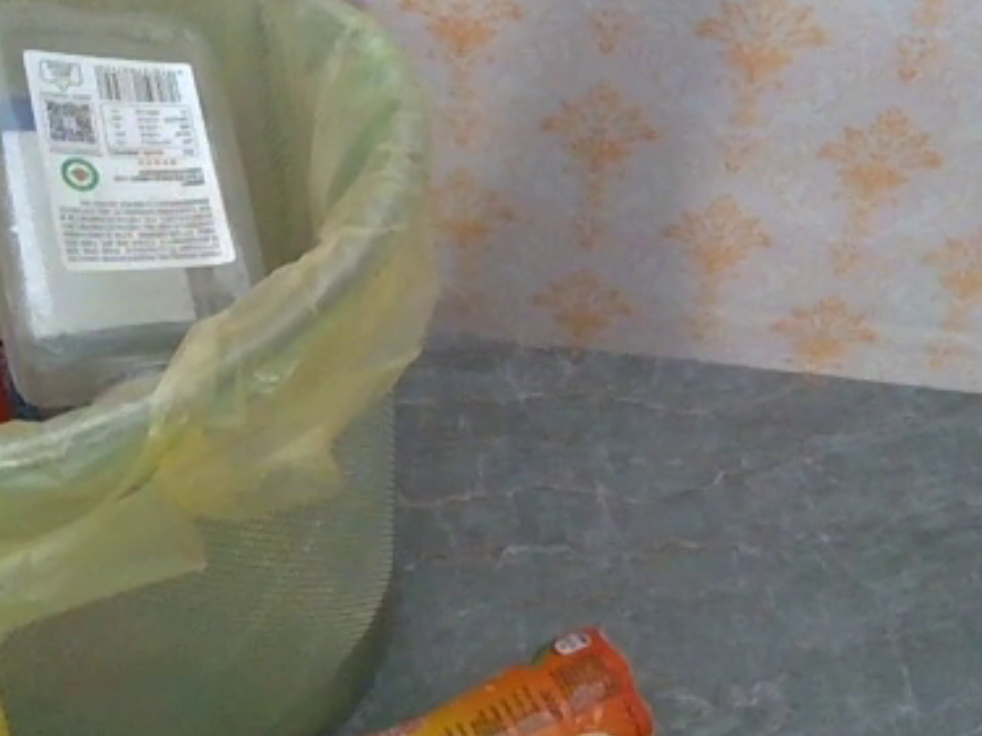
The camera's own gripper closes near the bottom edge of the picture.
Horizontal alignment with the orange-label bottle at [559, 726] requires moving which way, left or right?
right

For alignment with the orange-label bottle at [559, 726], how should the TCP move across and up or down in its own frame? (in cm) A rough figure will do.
2 cm right; 25 cm down

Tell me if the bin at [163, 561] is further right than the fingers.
no

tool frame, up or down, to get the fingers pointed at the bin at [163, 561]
down

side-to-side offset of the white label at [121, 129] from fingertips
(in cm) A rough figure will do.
14 cm left

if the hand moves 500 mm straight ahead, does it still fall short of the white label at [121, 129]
no

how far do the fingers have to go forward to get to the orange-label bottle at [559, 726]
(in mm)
about 232 mm

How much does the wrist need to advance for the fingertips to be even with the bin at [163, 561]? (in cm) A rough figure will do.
about 14 cm

